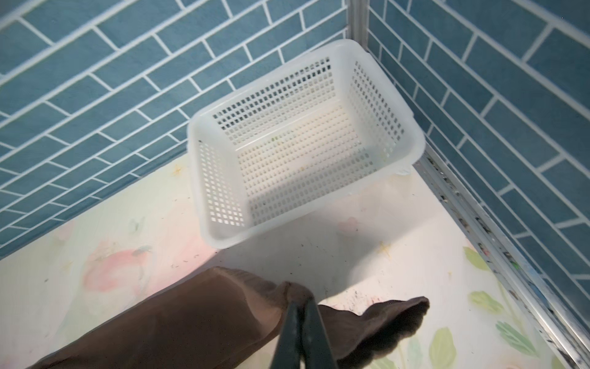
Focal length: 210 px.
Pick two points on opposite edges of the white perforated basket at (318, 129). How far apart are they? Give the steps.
Real size ≈ 35.6 cm
Edges: (193, 187), (398, 92)
Size in pixels = √((398 - 193)² + (187 - 92)²) = 226 px
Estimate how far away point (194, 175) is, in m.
0.357
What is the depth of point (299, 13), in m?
0.408
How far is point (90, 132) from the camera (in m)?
0.422
